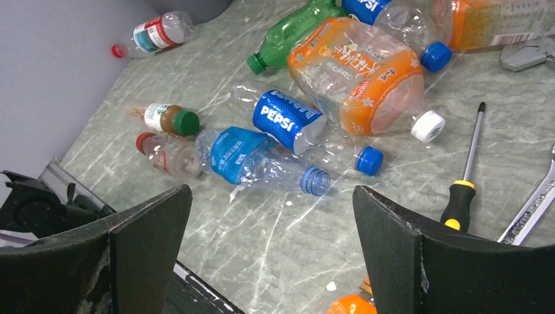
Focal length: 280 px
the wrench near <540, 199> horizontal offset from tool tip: right 9 inches
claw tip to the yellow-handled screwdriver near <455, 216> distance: 8 inches
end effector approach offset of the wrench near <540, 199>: 2 inches
